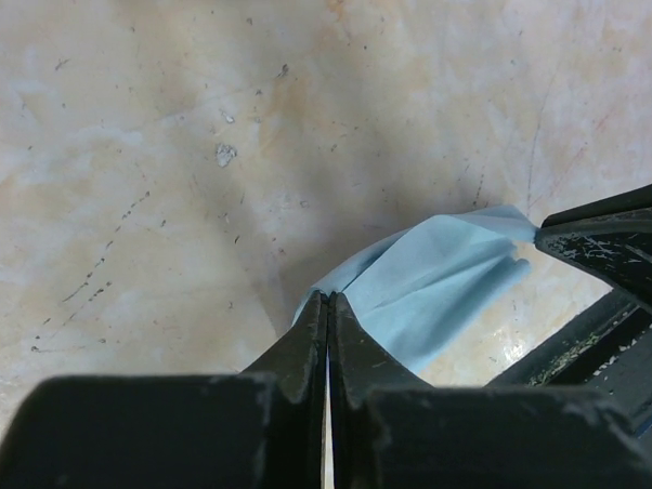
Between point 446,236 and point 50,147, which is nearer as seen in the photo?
point 50,147

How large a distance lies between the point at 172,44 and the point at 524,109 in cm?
18.2

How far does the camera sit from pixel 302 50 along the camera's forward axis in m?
0.18

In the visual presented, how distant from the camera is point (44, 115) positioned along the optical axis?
144 mm

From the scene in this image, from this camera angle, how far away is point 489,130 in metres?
0.22

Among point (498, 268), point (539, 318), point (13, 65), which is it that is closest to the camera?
point (13, 65)

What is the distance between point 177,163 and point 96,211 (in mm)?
33

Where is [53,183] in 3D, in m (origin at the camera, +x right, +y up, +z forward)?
(-0.095, 0.021, 0.146)

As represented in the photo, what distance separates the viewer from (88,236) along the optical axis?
0.15 m

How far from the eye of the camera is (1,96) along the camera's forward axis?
0.455 ft

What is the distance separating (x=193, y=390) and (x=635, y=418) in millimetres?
348

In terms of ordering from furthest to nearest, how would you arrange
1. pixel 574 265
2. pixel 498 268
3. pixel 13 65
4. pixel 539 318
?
pixel 539 318 > pixel 498 268 > pixel 574 265 > pixel 13 65

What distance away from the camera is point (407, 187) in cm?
20.4

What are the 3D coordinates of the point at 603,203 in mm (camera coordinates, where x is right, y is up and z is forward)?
(104, 15, 156)

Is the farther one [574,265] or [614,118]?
[614,118]

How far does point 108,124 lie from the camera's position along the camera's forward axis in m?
0.15

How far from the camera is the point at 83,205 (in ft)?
0.49

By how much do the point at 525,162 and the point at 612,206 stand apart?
0.09 metres

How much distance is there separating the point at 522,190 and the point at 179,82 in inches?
7.22

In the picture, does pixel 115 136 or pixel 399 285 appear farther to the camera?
pixel 399 285

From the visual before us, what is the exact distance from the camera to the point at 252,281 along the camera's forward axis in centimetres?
17.6

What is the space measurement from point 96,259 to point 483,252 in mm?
168

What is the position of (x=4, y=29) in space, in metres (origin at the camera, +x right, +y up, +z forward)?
(-0.105, 0.070, 0.138)
